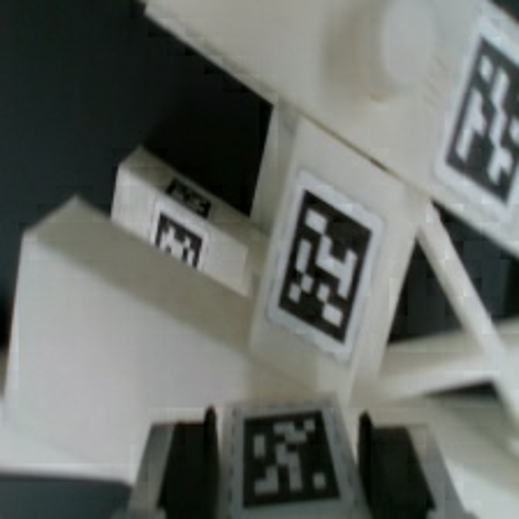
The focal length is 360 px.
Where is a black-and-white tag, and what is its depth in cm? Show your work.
Pixel: (330, 242)
Endpoints: (279, 254), (369, 276)
Span in the image = √((369 - 279)² + (276 - 254)²) = 93 px
Actual span ≈ 2.5 cm
Depth = focal length · actual span / span in the image = 360 · 2.5 / 93 = 9.7 cm
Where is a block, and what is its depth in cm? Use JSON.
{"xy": [114, 337], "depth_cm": 9.9}
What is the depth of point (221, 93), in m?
0.188
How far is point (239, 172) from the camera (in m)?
0.193
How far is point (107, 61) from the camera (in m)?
0.182
